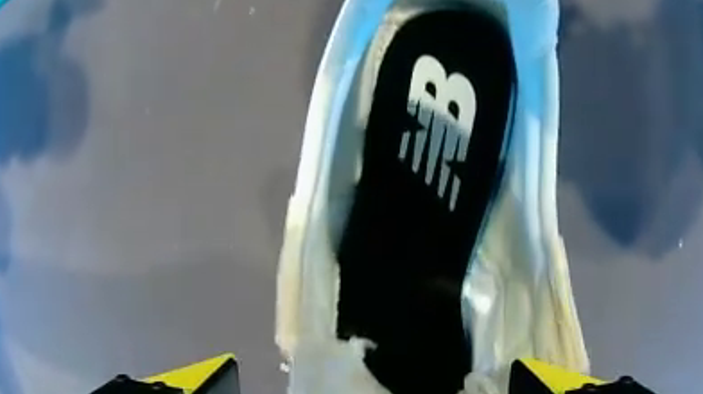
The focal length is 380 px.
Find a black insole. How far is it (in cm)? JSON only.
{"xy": [447, 76], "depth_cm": 13.4}
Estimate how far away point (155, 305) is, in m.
0.226
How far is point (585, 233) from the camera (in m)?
0.196
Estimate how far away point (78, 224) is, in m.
0.211
